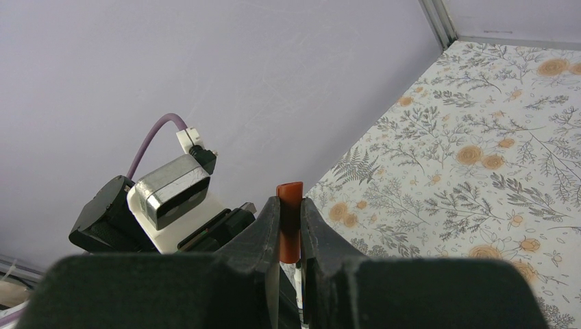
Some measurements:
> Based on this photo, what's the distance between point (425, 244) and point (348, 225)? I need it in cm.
roughly 15.7 centimetres
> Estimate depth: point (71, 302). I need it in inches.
roughly 1.2 inches
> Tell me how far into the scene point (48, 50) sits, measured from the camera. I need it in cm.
roughly 48.2 centimetres
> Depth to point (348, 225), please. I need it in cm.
roughly 58.8 centimetres
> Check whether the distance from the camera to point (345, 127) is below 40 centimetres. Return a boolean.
false
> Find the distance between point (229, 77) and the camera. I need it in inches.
roughly 23.5 inches
